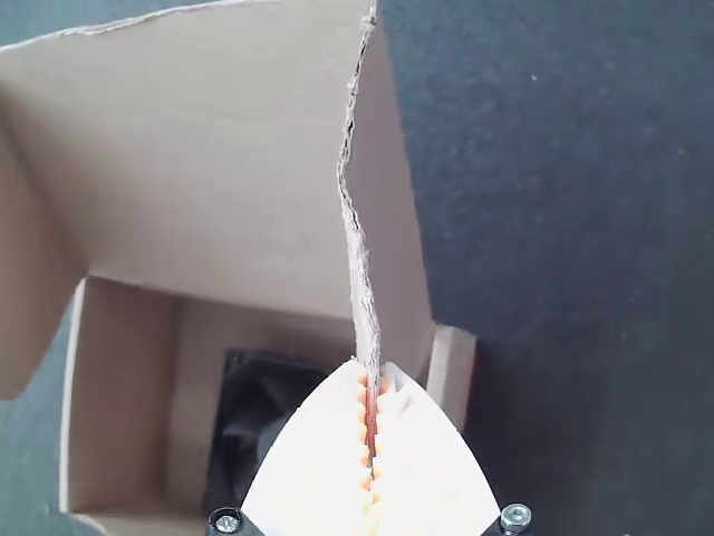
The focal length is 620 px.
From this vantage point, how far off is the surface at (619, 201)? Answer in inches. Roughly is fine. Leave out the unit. 11
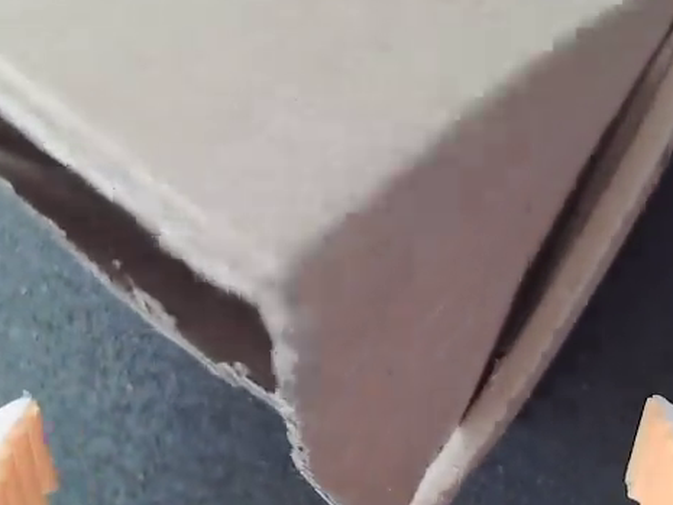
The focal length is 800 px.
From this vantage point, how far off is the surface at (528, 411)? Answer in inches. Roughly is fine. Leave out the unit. 9
